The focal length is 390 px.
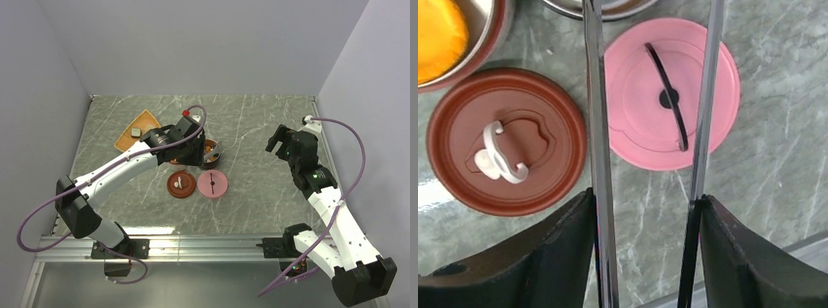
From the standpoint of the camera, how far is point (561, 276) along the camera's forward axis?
0.333 ft

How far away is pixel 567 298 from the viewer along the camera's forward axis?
108mm

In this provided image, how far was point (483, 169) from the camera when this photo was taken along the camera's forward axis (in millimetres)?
296

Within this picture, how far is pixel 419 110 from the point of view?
0.297 meters

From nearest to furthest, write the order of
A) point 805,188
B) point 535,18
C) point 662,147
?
point 535,18, point 662,147, point 805,188

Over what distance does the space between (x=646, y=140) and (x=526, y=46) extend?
0.115m

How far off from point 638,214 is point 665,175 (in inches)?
1.73

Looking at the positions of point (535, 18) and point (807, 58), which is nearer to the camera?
point (535, 18)

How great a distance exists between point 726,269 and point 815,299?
0.046 m

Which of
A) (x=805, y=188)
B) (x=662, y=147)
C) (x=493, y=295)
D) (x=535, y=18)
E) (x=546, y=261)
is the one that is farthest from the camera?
(x=805, y=188)

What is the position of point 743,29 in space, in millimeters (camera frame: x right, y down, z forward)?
(102, -105, 316)

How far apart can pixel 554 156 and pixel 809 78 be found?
0.780 feet

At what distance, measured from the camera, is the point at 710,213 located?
0.387 ft

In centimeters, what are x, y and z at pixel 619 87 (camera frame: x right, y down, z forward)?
(-0.2, -5.1, 29.6)

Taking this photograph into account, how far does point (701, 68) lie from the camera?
0.991 feet

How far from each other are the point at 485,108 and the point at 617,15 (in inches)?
4.71

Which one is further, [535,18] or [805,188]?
[805,188]

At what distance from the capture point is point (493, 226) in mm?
333

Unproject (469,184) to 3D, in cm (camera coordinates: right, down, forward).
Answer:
(-11.6, 2.3, 30.3)

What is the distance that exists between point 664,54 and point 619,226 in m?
0.157

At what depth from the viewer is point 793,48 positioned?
12.87 inches

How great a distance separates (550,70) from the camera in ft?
0.991
